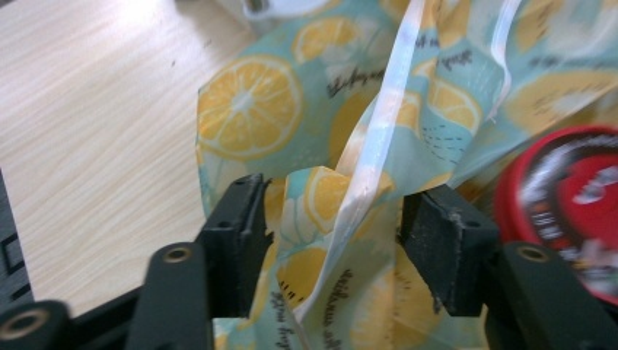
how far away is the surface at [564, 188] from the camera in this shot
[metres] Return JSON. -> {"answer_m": 0.106}
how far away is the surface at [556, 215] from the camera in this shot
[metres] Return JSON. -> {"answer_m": 0.103}
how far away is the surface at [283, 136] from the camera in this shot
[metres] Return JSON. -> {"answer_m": 0.139}
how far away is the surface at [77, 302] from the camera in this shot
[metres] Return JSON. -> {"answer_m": 0.185}
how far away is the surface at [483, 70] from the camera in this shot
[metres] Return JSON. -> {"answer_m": 0.130}
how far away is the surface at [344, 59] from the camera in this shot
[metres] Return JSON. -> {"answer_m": 0.141}
